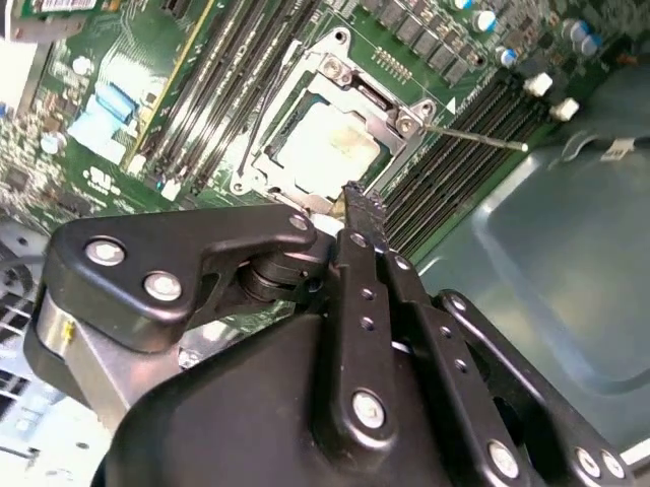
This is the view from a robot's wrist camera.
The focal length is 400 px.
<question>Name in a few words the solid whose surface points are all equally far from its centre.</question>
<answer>A sphere</answer>
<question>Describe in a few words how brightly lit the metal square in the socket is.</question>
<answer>Very bright, with glare</answer>
<question>From the camera, how far is the chip at (330, 142)?</question>
<answer>about 206mm</answer>
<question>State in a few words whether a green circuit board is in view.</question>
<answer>Yes, a green circuit board</answer>
<question>How far would I have to move to get from the spot at (579, 361) to the chip at (330, 142) in a straight line?</question>
<answer>about 144mm</answer>
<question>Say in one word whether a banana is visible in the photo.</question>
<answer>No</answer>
